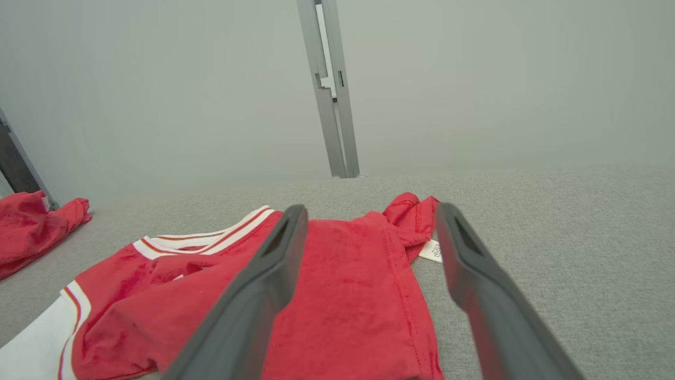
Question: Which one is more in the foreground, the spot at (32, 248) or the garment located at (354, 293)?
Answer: The garment located at (354, 293).

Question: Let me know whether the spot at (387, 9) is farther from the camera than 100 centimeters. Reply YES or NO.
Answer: NO.

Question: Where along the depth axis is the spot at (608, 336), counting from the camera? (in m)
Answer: 0.205 meters.

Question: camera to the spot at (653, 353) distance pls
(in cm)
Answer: 18.8 centimeters.

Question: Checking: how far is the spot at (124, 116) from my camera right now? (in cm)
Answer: 89.9 centimeters.

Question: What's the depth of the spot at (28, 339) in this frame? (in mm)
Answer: 304 millimeters.

